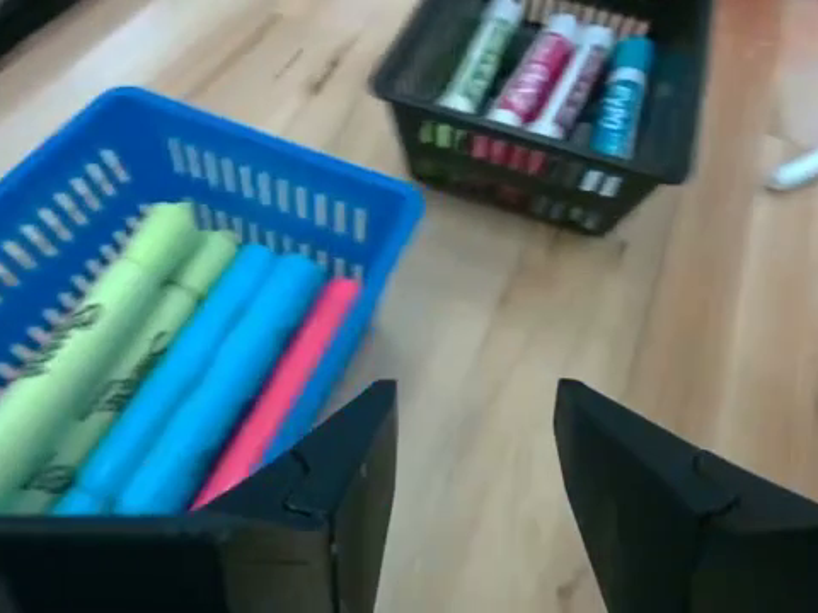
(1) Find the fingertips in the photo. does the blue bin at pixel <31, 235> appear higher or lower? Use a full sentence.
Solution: The blue bin at pixel <31, 235> is higher in the photo.
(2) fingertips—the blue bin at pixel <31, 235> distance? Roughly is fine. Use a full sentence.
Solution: The distance separating the blue bin at pixel <31, 235> from the fingertips is 6 inches.
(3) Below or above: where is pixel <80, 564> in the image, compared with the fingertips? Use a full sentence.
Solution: In the image, pixel <80, 564> is below the fingertips.
